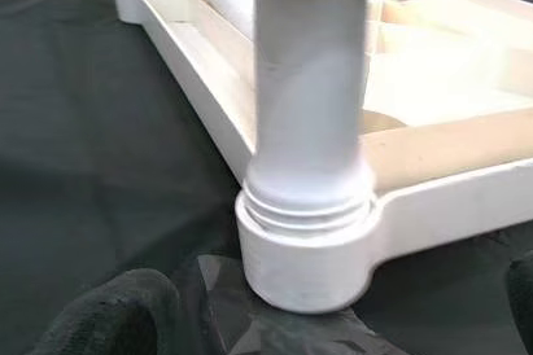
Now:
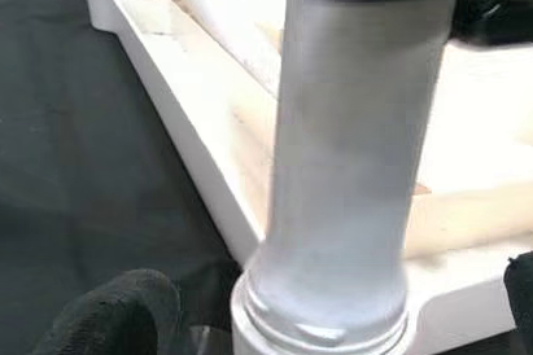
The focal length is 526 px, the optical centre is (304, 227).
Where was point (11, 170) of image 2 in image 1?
[44, 144]
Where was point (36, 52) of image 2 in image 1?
[60, 48]
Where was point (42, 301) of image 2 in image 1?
[76, 240]
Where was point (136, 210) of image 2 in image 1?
[154, 169]
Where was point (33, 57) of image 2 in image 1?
[57, 52]
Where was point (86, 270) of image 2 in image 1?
[112, 216]
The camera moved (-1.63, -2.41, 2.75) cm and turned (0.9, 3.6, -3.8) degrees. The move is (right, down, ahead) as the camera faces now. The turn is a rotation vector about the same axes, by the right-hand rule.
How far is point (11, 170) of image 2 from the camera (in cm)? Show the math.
Same point in image 1: (44, 144)
Lens distortion: small
Without the rotation = (44, 144) rotated by (-0.9, -3.6, 3.8) degrees = (8, 131)
Disparity in y = 131 - 170 = -39 px
Pixels from centre = 131 - 227 = -96 px
Depth = (focal length * move down - pixels from centre * move ahead) / disparity = (526 * (-2.41) - (-96) * 2.75) / (-39) = (-1267.66 - (-264)) / (-39) = -1003.66 / (-39) = 25.7 cm
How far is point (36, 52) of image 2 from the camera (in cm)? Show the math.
Same point in image 1: (60, 48)
Lens distortion: small
Without the rotation = (60, 48) rotated by (-0.9, -3.6, 3.8) degrees = (33, 34)
Disparity in y = 34 - 52 = -18 px
Pixels from centre = 34 - 227 = -193 px
Depth = (focal length * move down - pixels from centre * move ahead) / disparity = (526 * (-2.41) - (-193) * 2.75) / (-18) = (-1267.66 - (-530.75)) / (-18) = -736.91 / (-18) = 40.9 cm
